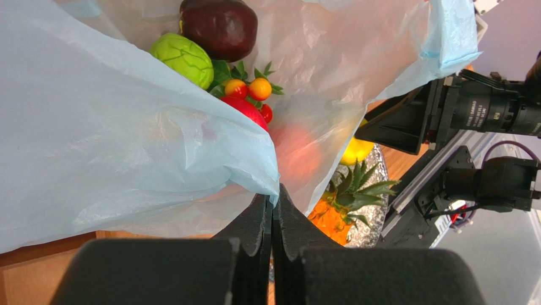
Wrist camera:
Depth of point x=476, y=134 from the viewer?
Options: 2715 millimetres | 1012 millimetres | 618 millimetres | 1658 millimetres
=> 618 millimetres
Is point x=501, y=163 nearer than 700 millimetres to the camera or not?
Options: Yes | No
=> Yes
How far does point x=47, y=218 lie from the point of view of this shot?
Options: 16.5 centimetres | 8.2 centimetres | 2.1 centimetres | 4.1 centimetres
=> 16.5 centimetres
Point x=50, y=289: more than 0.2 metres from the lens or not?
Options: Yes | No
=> Yes
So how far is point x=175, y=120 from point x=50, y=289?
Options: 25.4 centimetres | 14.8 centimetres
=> 25.4 centimetres
